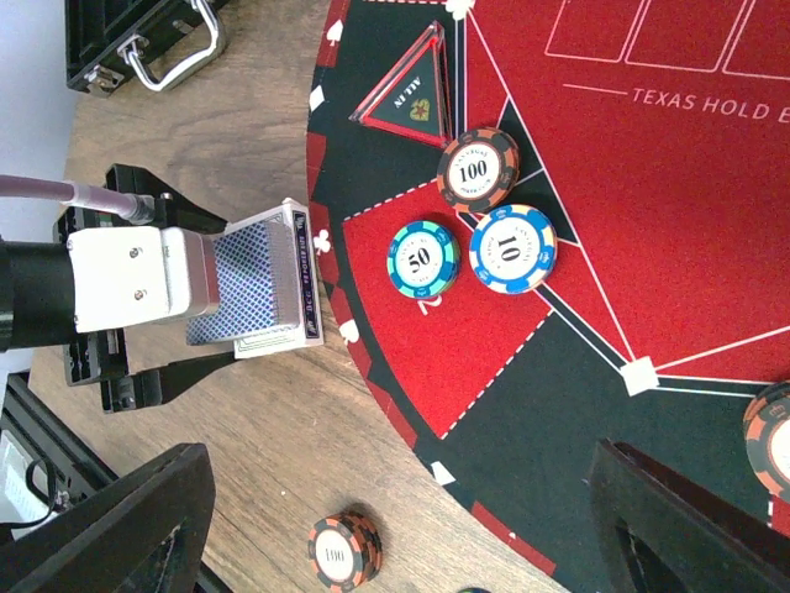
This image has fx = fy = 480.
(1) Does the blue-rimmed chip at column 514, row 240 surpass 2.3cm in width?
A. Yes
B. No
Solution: A
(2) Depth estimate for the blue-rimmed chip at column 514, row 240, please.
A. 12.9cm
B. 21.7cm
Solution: B
